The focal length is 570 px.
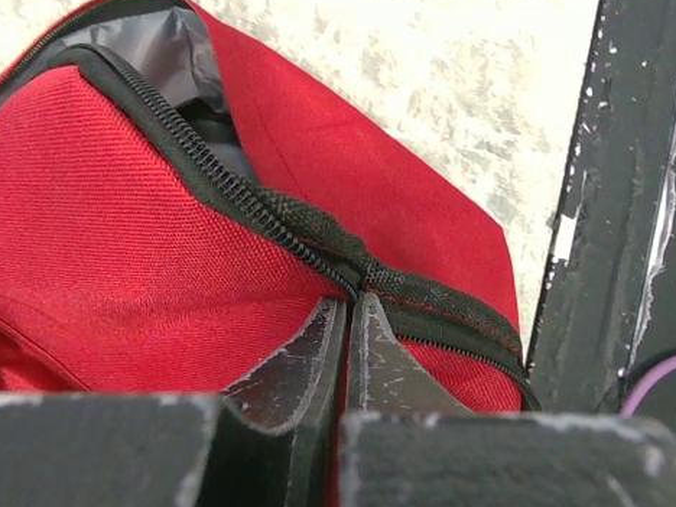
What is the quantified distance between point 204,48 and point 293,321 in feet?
0.56

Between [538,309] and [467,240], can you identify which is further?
[538,309]

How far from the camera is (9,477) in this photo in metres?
0.03

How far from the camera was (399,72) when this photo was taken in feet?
1.11

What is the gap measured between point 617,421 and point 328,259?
123 millimetres

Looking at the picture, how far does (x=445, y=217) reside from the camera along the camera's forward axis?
0.947 feet

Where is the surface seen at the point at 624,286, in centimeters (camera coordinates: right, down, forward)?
(17.8, 2.1, 33.9)

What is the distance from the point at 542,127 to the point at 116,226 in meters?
0.27

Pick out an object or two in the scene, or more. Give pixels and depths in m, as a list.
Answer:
- black base rail (640, 176): 0.341 m

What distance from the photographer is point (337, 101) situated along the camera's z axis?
0.29m

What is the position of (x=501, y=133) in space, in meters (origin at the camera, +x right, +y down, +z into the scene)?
(0.101, -0.074, 0.340)

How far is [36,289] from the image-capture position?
0.564 feet

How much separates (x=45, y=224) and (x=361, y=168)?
15.6cm

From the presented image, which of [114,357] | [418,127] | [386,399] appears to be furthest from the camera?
[418,127]

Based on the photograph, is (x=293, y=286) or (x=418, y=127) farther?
(x=418, y=127)

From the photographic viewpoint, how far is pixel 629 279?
13.34 inches

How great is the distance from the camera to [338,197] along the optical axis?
10.79 inches

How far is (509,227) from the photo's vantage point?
0.34m
